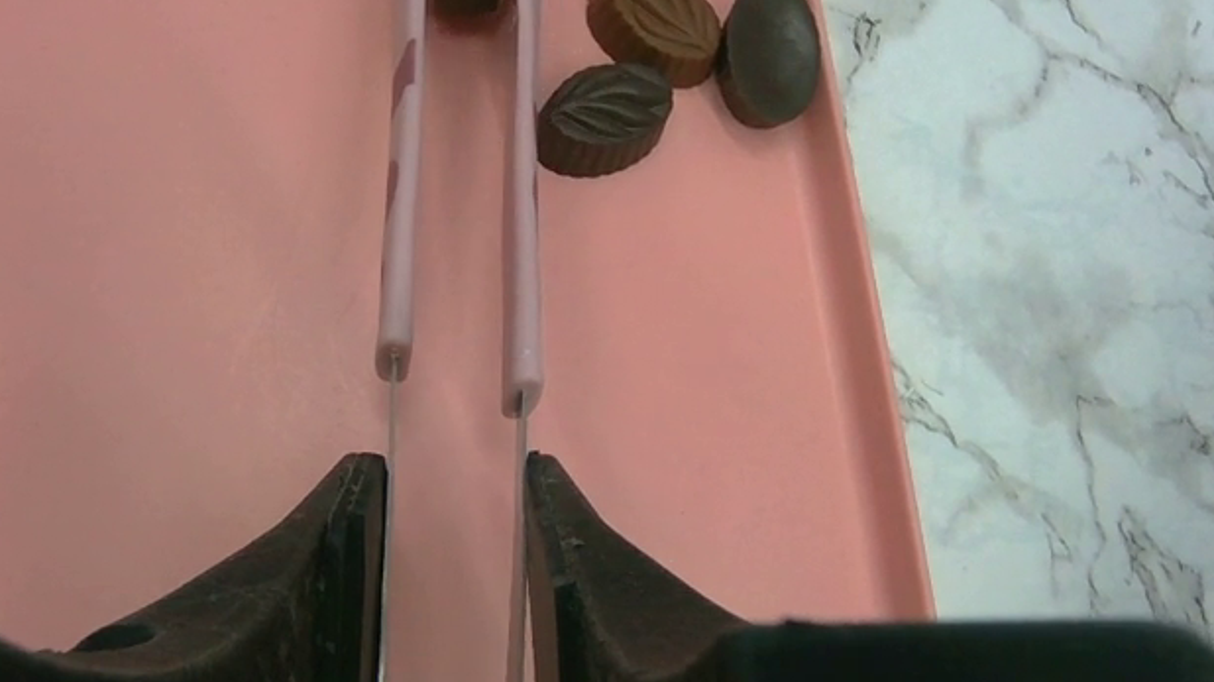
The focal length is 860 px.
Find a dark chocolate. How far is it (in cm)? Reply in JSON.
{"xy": [606, 111], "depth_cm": 20.6}
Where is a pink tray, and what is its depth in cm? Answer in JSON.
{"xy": [148, 22], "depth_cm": 20.7}
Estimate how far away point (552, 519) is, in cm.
10.8
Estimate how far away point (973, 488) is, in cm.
22.0
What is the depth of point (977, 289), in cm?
23.0
